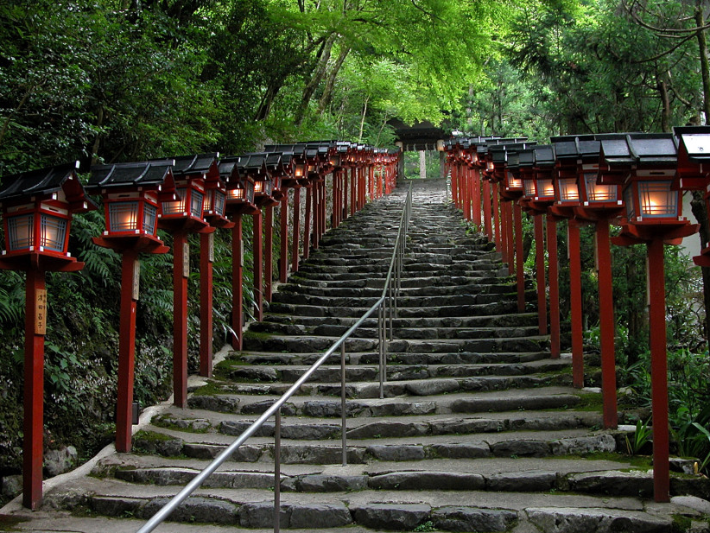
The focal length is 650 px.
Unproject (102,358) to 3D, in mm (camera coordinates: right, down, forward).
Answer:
(-2710, 987, 7021)

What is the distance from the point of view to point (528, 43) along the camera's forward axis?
10911 millimetres

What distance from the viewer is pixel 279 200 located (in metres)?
12.6

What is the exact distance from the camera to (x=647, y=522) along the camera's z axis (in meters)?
4.23

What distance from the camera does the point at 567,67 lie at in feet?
34.0

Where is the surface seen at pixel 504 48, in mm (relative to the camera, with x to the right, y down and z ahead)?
(2717, -3935, 11763)

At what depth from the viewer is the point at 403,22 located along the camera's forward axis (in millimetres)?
14697

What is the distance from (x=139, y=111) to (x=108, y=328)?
284 cm

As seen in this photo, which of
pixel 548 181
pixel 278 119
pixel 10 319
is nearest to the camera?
pixel 10 319

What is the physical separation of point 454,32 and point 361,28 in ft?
6.75

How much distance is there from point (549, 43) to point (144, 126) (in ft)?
22.0

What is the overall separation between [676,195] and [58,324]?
593 centimetres

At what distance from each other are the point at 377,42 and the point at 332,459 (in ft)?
38.2

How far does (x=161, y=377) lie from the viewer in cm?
779

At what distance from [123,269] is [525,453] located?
4145 millimetres

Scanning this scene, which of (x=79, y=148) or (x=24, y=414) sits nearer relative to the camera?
(x=24, y=414)

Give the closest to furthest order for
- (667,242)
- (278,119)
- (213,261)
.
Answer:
1. (667,242)
2. (213,261)
3. (278,119)

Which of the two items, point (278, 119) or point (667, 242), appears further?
point (278, 119)

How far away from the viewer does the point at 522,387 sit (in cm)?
743

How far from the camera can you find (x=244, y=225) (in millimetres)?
12280

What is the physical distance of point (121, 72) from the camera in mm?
7559

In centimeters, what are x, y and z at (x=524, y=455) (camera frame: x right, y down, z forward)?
(153, 170, 572)
